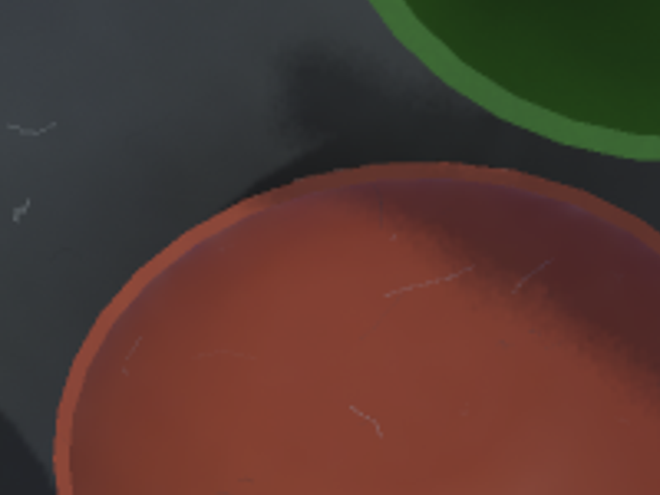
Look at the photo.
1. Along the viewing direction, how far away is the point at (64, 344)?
About 28.9 centimetres
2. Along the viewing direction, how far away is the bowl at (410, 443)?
About 30.1 centimetres
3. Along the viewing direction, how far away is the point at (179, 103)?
About 26.2 centimetres
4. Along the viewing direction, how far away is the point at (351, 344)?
About 28.7 centimetres
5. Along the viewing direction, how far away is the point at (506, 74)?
About 15.5 centimetres
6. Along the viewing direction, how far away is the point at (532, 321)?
About 28.6 centimetres
